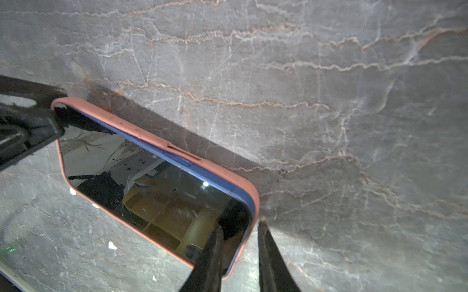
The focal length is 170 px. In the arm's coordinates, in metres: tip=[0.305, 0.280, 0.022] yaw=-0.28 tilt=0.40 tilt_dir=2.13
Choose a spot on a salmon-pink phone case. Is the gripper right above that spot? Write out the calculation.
Salmon-pink phone case: at (75, 102)
Going straight down, the gripper lands at: (239, 230)
Gap right in the picture ~ -0.108 m
Gap up in the picture ~ 0.069 m
Picture right, in the arm's axes = (cos(yaw), sin(yaw)) = (cos(-0.28), sin(-0.28)) = (0.961, -0.276)
Picture up, in the arm's axes = (-sin(yaw), cos(yaw)) = (0.276, 0.961)
Move = gap right * picture right + gap up * picture up = -0.108 * (0.961, -0.276) + 0.069 * (0.276, 0.961) = (-0.085, 0.096) m
Goal = tip + move = (0.305, 0.280) + (-0.085, 0.096) = (0.220, 0.376) m
Length of the move = sqrt((-0.085)**2 + 0.096**2) = 0.128 m
Lined up (within 0.02 m)? 0.128 >= 0.02, so no
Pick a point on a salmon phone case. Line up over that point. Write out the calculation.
Salmon phone case: at (208, 171)
Going straight down, the gripper lands at: (239, 230)
Gap right in the picture ~ -0.017 m
Gap up in the picture ~ 0.034 m
Picture right, in the arm's axes = (cos(yaw), sin(yaw)) = (cos(-0.28), sin(-0.28)) = (0.961, -0.276)
Picture up, in the arm's axes = (-sin(yaw), cos(yaw)) = (0.276, 0.961)
Move = gap right * picture right + gap up * picture up = -0.017 * (0.961, -0.276) + 0.034 * (0.276, 0.961) = (-0.007, 0.037) m
Goal = tip + move = (0.305, 0.280) + (-0.007, 0.037) = (0.298, 0.317) m
Length of the move = sqrt((-0.007)**2 + 0.037**2) = 0.038 m
Lined up already (within 0.02 m)? 0.038 >= 0.02, so no
